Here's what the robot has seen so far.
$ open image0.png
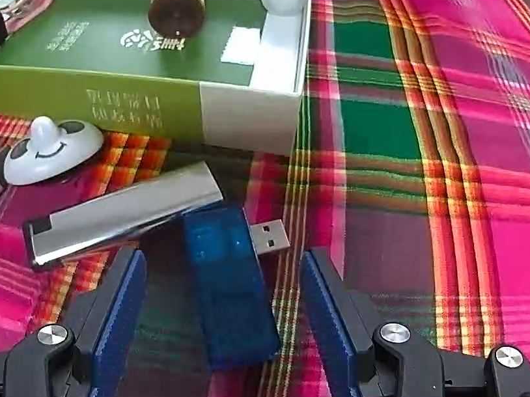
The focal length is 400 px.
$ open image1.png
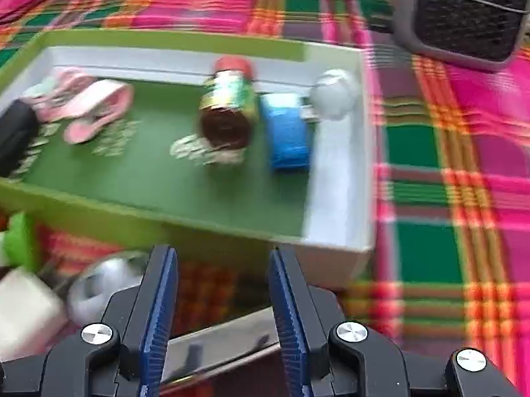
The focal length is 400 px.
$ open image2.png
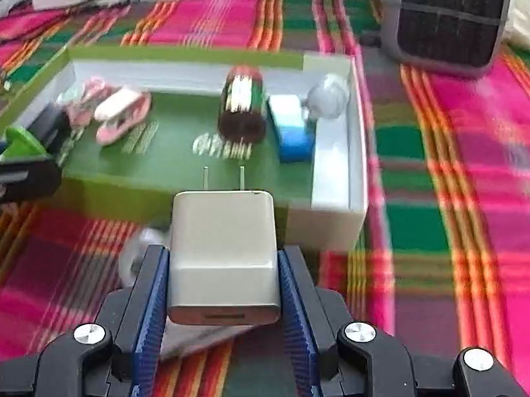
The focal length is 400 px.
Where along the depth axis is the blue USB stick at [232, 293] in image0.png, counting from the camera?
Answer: The depth at the blue USB stick at [232, 293] in image0.png is 118 mm.
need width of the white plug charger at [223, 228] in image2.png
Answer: The breadth of the white plug charger at [223, 228] in image2.png is about 31 mm.
